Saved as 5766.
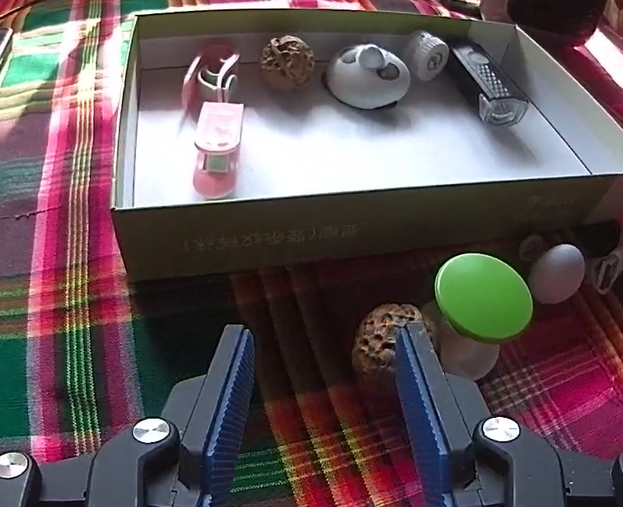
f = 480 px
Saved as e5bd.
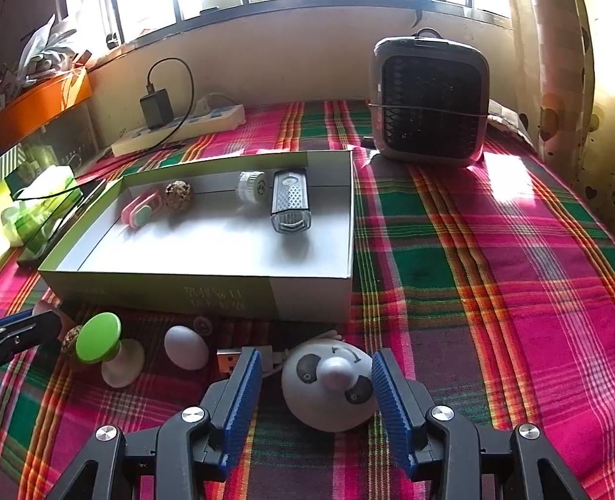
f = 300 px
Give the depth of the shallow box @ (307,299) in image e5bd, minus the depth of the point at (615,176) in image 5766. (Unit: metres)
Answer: -0.036 m.
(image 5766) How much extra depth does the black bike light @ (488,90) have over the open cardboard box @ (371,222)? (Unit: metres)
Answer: Approx. 0.071 m.
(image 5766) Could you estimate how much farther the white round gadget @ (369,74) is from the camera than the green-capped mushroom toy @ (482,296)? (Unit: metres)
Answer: Approx. 0.091 m.
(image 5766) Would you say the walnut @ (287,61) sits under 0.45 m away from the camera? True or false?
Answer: True.
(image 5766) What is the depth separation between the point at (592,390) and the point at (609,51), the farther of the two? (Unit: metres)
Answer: Approx. 0.228 m.
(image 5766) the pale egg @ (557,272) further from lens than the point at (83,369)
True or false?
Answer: True.
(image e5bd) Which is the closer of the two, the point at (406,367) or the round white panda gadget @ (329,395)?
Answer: The round white panda gadget @ (329,395).
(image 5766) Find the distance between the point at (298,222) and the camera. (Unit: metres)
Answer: Approx. 0.153 m.
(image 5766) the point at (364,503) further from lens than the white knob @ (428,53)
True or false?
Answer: False.
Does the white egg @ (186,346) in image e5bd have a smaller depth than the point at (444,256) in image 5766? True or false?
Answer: True.
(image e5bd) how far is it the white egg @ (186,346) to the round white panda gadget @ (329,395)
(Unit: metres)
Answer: Approx. 0.071 m.
